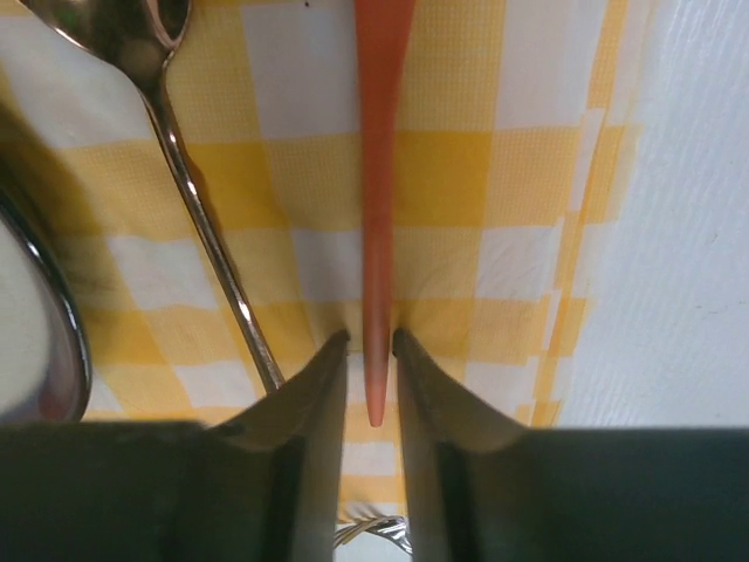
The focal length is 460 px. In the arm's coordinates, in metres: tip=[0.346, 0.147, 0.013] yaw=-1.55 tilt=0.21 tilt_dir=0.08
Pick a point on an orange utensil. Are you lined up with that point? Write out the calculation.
Orange utensil: pixel (383, 20)
Spot straight below the gripper: (371, 340)
Error right in the picture: about 0.003 m
Error up in the picture: about 0.093 m
Picture right, in the arm's axes = (cos(yaw), sin(yaw)) = (cos(-1.55), sin(-1.55)) = (0.021, -1.000)
Picture up, in the arm's axes = (-sin(yaw), cos(yaw)) = (1.000, 0.021)
Move = error right * picture right + error up * picture up = 0.003 * (0.021, -1.000) + 0.093 * (1.000, 0.021) = (0.093, -0.001) m
Target = tip + move = (0.346, 0.147) + (0.093, -0.001) = (0.439, 0.146) m
Length of the move = sqrt(0.093^2 + (-0.001)^2) = 0.093 m
Lined up (within 0.02 m)? 0.093 >= 0.02, so no
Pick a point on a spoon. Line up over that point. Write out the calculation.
Spoon: pixel (136, 35)
Spot straight below the gripper: (371, 340)
Error right in the picture: about -0.045 m
Error up in the picture: about 0.091 m
Picture right, in the arm's axes = (cos(yaw), sin(yaw)) = (cos(-1.55), sin(-1.55)) = (0.021, -1.000)
Picture up, in the arm's axes = (-sin(yaw), cos(yaw)) = (1.000, 0.021)
Move = error right * picture right + error up * picture up = -0.045 * (0.021, -1.000) + 0.091 * (1.000, 0.021) = (0.090, 0.047) m
Target = tip + move = (0.346, 0.147) + (0.090, 0.047) = (0.436, 0.194) m
Length of the move = sqrt(0.090^2 + 0.047^2) = 0.102 m
Lined up before moving (within 0.02 m)? 0.102 >= 0.02, so no
